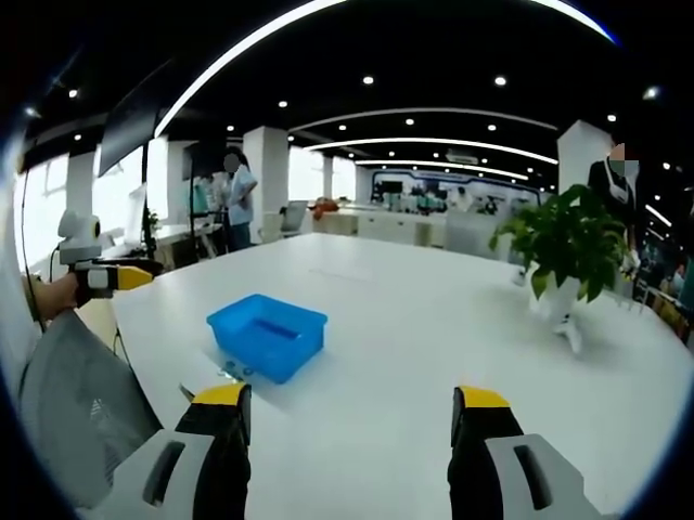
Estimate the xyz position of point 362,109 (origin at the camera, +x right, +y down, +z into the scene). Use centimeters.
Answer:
(21.3, -282.5, 314.1)

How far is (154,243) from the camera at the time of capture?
0.737 meters

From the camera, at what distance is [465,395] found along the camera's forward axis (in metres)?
0.117

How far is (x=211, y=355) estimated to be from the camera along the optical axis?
0.303 meters

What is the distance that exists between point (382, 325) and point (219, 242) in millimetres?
2352

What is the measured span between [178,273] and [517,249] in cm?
103.2

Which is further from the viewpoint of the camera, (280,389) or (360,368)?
(360,368)

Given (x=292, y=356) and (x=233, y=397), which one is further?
(x=292, y=356)

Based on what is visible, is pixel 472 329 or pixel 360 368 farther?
pixel 472 329

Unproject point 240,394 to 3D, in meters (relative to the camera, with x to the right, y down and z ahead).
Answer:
(-0.068, 0.074, 0.118)

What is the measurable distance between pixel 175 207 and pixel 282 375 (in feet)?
14.762

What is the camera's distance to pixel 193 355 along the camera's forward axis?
0.293 m

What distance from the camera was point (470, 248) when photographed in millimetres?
1564

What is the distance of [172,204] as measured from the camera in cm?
312.8

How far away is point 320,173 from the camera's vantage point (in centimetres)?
564.9

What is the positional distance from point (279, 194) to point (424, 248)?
3.760 meters

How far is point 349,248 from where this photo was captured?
100.7 cm
